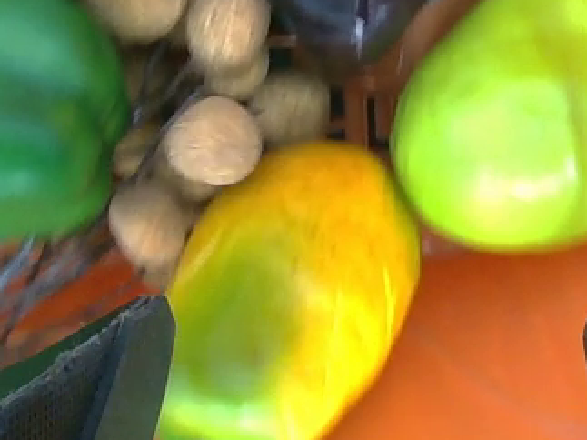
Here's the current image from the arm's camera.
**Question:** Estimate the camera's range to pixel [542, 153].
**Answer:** Depth: 168 mm.

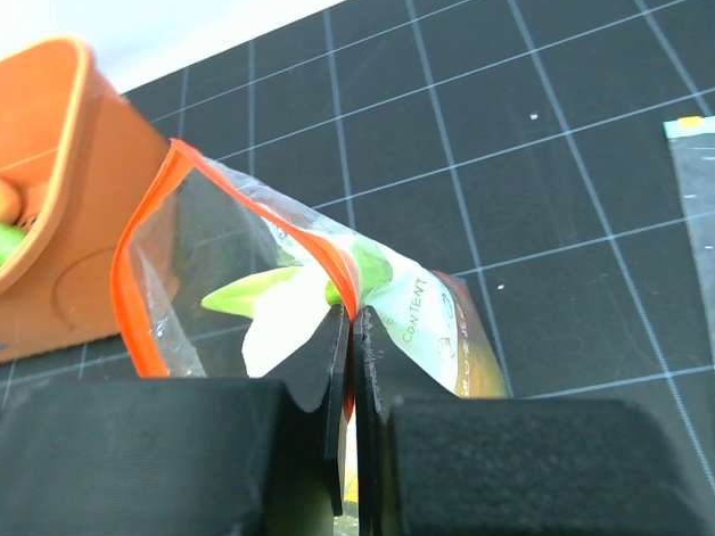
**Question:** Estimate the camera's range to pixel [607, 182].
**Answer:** Depth: 364 mm.

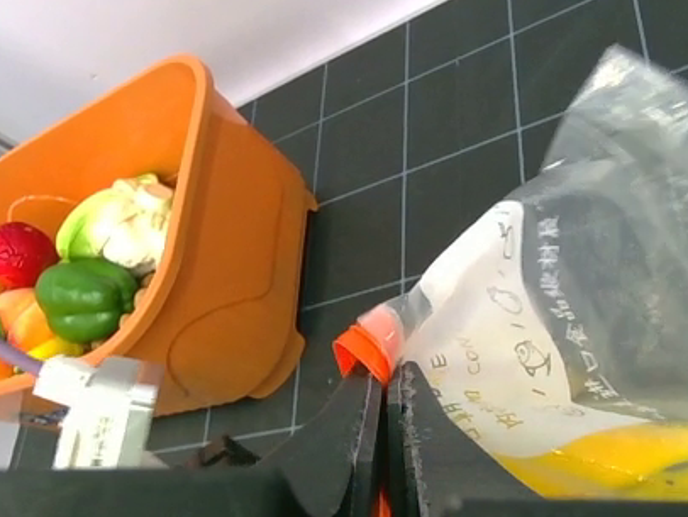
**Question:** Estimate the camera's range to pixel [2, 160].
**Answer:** Depth: 713 mm.

